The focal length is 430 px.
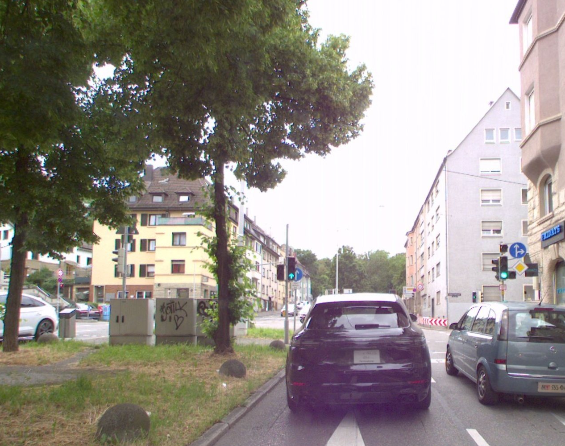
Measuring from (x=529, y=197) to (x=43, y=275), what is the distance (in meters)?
66.4

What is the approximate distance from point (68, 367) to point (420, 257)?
47.9 m

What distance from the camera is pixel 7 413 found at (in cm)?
495

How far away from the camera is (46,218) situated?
33.1 feet

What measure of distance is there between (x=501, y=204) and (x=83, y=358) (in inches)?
1332

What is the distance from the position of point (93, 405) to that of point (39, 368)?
15.0ft

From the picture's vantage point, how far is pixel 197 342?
12.8 m

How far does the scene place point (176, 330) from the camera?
42.6ft

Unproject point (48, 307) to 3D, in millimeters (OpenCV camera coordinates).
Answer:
(-7819, 2982, 16143)

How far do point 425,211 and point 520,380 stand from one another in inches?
1826

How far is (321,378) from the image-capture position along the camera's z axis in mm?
5070

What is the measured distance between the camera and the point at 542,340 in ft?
17.6

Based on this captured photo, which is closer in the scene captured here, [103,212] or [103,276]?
[103,212]

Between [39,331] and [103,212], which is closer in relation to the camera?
[103,212]

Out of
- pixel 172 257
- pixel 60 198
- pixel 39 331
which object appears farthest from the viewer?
pixel 172 257

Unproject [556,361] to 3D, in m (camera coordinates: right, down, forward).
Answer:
(3.82, 1.86, 5.29)

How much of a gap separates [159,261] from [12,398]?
150 feet

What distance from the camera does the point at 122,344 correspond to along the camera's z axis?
13.0 metres

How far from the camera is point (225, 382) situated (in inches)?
285

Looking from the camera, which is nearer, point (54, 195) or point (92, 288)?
point (54, 195)

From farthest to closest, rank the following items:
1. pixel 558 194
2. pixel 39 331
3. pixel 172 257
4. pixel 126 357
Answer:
pixel 172 257, pixel 39 331, pixel 558 194, pixel 126 357

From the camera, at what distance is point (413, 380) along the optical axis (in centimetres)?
492

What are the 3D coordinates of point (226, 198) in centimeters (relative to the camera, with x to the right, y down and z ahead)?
(-118, -50, 1054)
